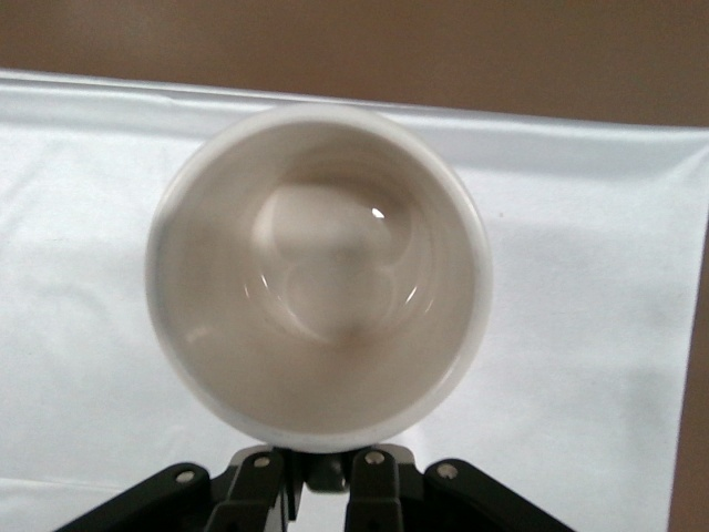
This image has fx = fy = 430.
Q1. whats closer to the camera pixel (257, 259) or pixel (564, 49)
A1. pixel (257, 259)

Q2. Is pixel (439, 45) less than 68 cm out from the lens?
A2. Yes

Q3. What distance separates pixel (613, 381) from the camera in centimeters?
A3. 32.8

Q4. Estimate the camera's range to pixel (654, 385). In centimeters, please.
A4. 32.6

